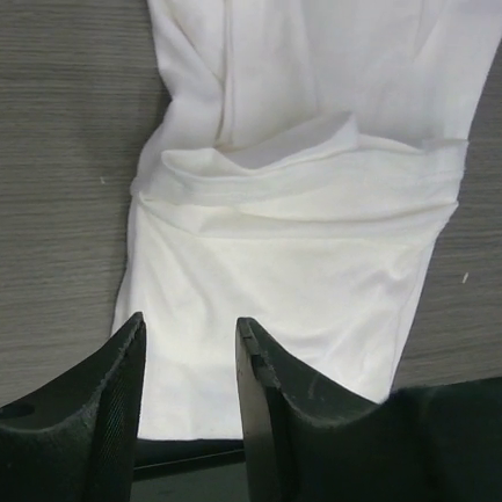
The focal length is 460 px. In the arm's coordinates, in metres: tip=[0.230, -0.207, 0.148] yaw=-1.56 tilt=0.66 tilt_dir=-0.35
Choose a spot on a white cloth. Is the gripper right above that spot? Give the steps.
White cloth: at (297, 184)
Spot straight below the gripper: (140, 250)
Offset right in the image ≈ 0.073 m
Offset up in the image ≈ 0.038 m
Image right, in the arm's axes = (cos(yaw), sin(yaw)) = (cos(-1.56), sin(-1.56)) = (0.011, -1.000)
Image up, in the arm's axes = (-sin(yaw), cos(yaw)) = (1.000, 0.011)
Move = offset right × image right + offset up × image up = 0.073 × (0.011, -1.000) + 0.038 × (1.000, 0.011) = (0.039, -0.073) m
Target = tip + move = (0.230, -0.207) + (0.039, -0.073) = (0.269, -0.280) m
Length of the move = √(0.039² + (-0.073)²) = 0.083 m
Lined up (within 0.02 m)? 0.083 ≥ 0.02, so no
